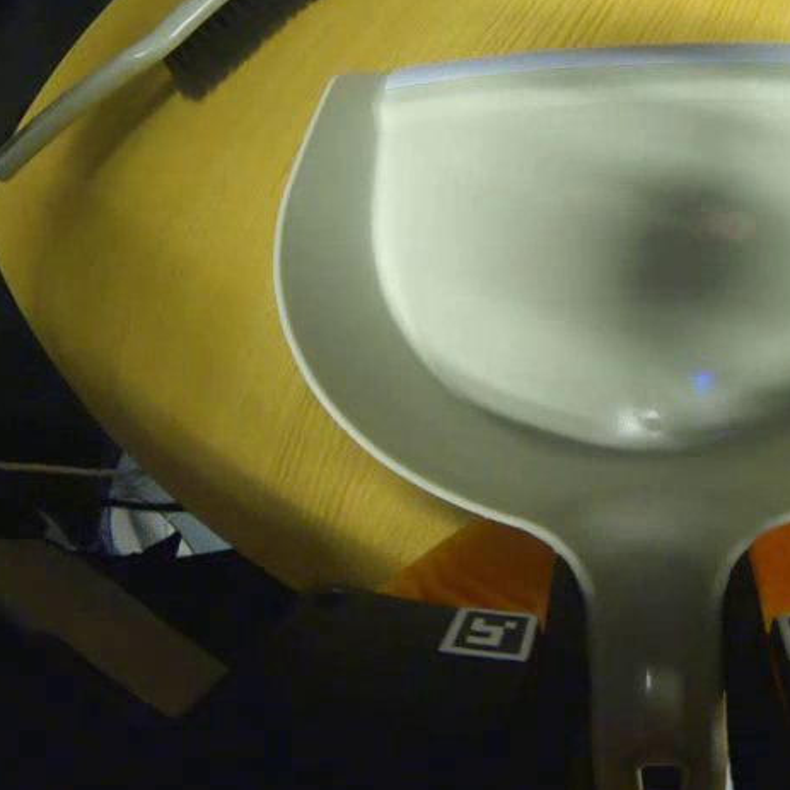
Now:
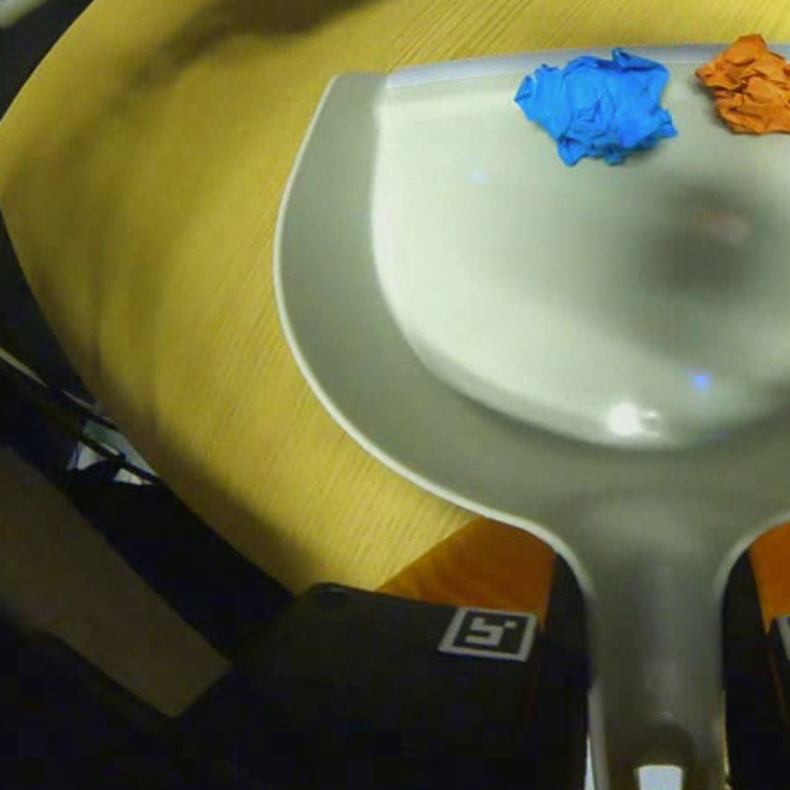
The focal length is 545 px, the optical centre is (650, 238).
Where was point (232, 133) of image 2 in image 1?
[270, 151]
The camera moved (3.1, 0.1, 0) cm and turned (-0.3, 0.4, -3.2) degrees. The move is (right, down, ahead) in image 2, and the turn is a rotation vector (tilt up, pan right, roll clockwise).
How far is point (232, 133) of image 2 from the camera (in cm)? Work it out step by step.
Match in image 1: (270, 151)
Lens distortion: too large to triangulate
Depth by eye ~ 22.0 cm
